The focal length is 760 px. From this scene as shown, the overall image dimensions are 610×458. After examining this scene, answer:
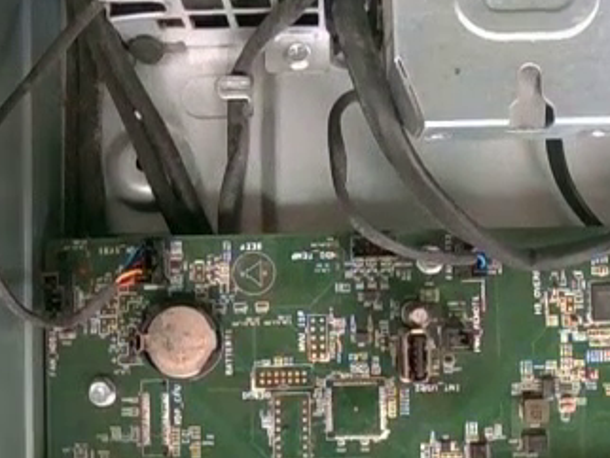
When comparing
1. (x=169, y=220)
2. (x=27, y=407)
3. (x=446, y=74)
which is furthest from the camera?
(x=169, y=220)

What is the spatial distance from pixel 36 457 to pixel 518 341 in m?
0.140

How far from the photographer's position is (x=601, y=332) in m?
0.211

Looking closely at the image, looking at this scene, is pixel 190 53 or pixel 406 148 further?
pixel 190 53

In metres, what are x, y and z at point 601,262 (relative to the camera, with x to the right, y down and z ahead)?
(0.086, 0.010, 0.214)

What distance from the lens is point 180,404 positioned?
0.212 metres

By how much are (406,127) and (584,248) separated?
0.084 metres

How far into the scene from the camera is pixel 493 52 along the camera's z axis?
138 millimetres

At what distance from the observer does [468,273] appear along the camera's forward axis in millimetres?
214

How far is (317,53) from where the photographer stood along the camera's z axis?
9.27 inches

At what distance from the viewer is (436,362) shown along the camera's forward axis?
0.694ft

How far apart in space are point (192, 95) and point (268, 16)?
0.039 meters

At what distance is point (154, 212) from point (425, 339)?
9.3 cm

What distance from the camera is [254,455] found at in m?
0.210

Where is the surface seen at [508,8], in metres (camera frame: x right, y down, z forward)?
(0.037, -0.040, 0.139)

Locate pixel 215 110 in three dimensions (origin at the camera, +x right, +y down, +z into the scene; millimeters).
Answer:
(-28, -37, 240)

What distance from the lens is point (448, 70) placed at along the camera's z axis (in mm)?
138

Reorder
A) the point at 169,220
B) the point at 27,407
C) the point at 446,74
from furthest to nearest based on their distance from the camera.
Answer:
the point at 169,220, the point at 27,407, the point at 446,74

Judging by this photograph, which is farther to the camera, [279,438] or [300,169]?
[300,169]

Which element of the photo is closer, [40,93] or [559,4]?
[559,4]

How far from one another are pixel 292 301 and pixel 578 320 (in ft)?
0.270

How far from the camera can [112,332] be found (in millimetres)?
216

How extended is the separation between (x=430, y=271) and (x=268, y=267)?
47 millimetres
